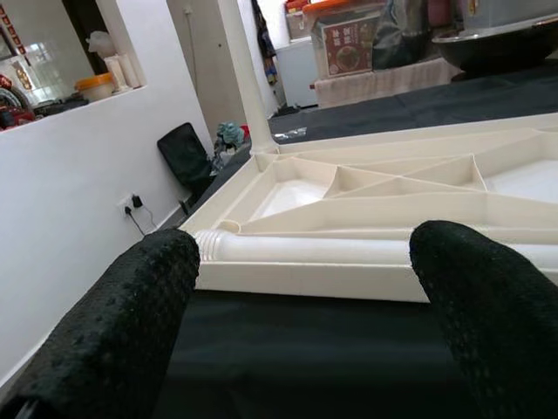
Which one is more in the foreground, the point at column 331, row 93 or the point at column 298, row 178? Going with the point at column 298, row 178.
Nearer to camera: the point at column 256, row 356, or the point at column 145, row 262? The point at column 145, row 262 sits closer.
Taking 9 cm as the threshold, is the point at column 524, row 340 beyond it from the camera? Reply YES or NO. NO
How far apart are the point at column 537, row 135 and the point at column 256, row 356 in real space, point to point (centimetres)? They're about 41.2 cm apart.
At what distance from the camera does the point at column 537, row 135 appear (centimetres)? The point at column 537, row 135 sits about 42.3 cm away.
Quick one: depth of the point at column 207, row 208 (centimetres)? 43.9 cm or so.
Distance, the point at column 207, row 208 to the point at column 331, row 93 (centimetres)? The distance is about 98.2 cm.
